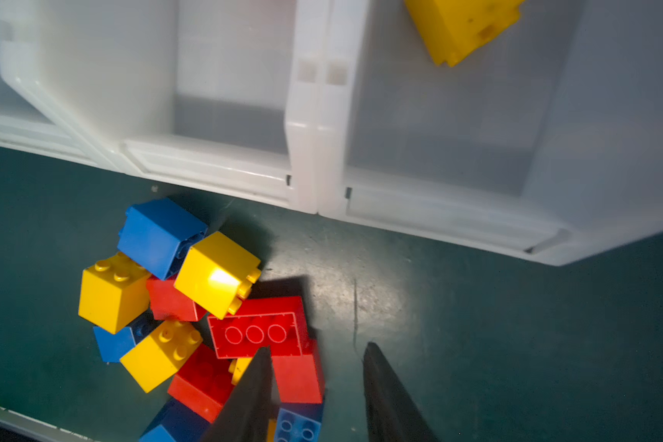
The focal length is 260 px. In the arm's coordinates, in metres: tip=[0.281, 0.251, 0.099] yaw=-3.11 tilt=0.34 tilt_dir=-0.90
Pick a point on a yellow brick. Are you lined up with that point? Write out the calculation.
Yellow brick: at (158, 357)
Spot straight below the gripper: (334, 266)
Error right in the image ≈ -0.123 m
Error up in the image ≈ -0.062 m
Image right, in the arm's axes = (cos(yaw), sin(yaw)) = (cos(-3.11), sin(-3.11)) = (-1.000, -0.032)
Image up, in the arm's axes = (-sin(yaw), cos(yaw)) = (0.032, -1.000)
Move = error right · image right + error up · image up = -0.123 · (-1.000, -0.032) + (-0.062) · (0.032, -1.000) = (0.121, 0.066) m
Target = tip + move = (0.281, 0.251) + (0.121, 0.066) = (0.402, 0.317) m
Length of the move = √(0.121² + 0.066²) = 0.138 m
Lined up (within 0.02 m)? 0.138 ≥ 0.02, so no
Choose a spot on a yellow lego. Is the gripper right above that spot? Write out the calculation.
Yellow lego: at (115, 296)
Spot straight below the gripper: (334, 266)
Error right in the image ≈ -0.151 m
Error up in the image ≈ -0.018 m
Image right, in the arm's axes = (cos(yaw), sin(yaw)) = (cos(-3.11), sin(-3.11)) = (-1.000, -0.032)
Image up, in the arm's axes = (-sin(yaw), cos(yaw)) = (0.032, -1.000)
Move = error right · image right + error up · image up = -0.151 · (-1.000, -0.032) + (-0.018) · (0.032, -1.000) = (0.150, 0.023) m
Target = tip + move = (0.281, 0.251) + (0.150, 0.023) = (0.431, 0.274) m
Length of the move = √(0.150² + 0.023²) = 0.152 m
Lined up (within 0.02 m)? 0.152 ≥ 0.02, so no
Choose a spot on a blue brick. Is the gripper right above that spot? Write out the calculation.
Blue brick: at (117, 344)
Spot straight below the gripper: (334, 266)
Error right in the image ≈ -0.176 m
Error up in the image ≈ -0.069 m
Image right, in the arm's axes = (cos(yaw), sin(yaw)) = (cos(-3.11), sin(-3.11)) = (-1.000, -0.032)
Image up, in the arm's axes = (-sin(yaw), cos(yaw)) = (0.032, -1.000)
Move = error right · image right + error up · image up = -0.176 · (-1.000, -0.032) + (-0.069) · (0.032, -1.000) = (0.174, 0.075) m
Target = tip + move = (0.281, 0.251) + (0.174, 0.075) = (0.455, 0.326) m
Length of the move = √(0.174² + 0.075²) = 0.189 m
Lined up (within 0.02 m)? 0.189 ≥ 0.02, so no
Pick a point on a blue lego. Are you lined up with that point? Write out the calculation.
Blue lego: at (158, 235)
Spot straight below the gripper: (334, 266)
Error right in the image ≈ -0.110 m
Error up in the image ≈ 0.024 m
Image right, in the arm's axes = (cos(yaw), sin(yaw)) = (cos(-3.11), sin(-3.11)) = (-1.000, -0.032)
Image up, in the arm's axes = (-sin(yaw), cos(yaw)) = (0.032, -1.000)
Move = error right · image right + error up · image up = -0.110 · (-1.000, -0.032) + 0.024 · (0.032, -1.000) = (0.111, -0.020) m
Target = tip + move = (0.281, 0.251) + (0.111, -0.020) = (0.392, 0.231) m
Length of the move = √(0.111² + (-0.020)²) = 0.113 m
Lined up (within 0.02 m)? 0.113 ≥ 0.02, so no
